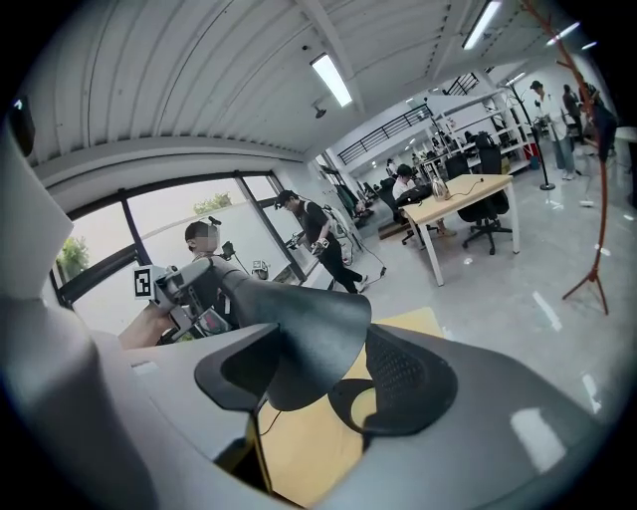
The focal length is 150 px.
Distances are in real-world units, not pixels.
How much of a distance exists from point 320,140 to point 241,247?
3264mm

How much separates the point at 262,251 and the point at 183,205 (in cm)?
122.5

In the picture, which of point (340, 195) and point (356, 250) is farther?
point (340, 195)

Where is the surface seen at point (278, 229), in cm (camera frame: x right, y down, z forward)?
(-75.1, -37.5, 255.7)

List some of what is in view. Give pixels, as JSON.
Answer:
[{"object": "flared shade", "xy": [309, 335]}]

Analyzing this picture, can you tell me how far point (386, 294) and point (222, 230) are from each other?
221.7 centimetres

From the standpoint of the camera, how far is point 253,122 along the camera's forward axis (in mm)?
1655

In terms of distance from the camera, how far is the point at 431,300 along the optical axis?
120.2 centimetres

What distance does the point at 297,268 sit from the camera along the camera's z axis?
2519mm

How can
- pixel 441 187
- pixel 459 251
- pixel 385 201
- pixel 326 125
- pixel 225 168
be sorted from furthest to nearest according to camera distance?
1. pixel 326 125
2. pixel 385 201
3. pixel 225 168
4. pixel 459 251
5. pixel 441 187

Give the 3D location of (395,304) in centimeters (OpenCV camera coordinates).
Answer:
(79.7, 57.1, 146.0)

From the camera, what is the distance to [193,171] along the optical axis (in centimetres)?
148.6

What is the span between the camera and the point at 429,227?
2363 mm

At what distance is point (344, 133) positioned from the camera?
3107 millimetres

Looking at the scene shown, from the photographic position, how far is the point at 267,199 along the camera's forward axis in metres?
2.54

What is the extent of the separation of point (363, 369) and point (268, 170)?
3433 mm

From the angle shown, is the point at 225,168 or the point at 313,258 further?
the point at 313,258

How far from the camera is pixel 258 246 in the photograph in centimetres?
213.5
